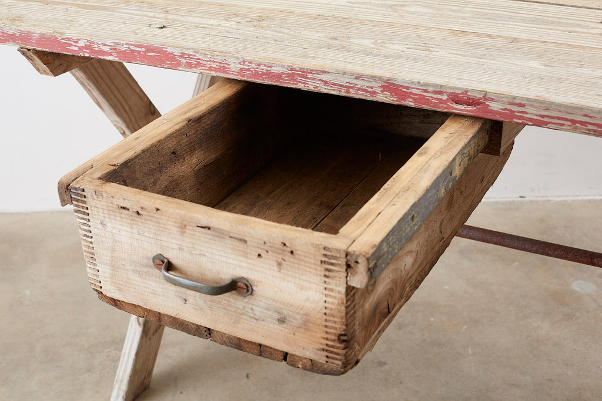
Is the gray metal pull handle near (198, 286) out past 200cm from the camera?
no
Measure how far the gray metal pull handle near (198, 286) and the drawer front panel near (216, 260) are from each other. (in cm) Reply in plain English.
About 3.7cm apart.
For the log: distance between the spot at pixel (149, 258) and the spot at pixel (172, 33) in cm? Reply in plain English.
They're about 38.1cm apart.
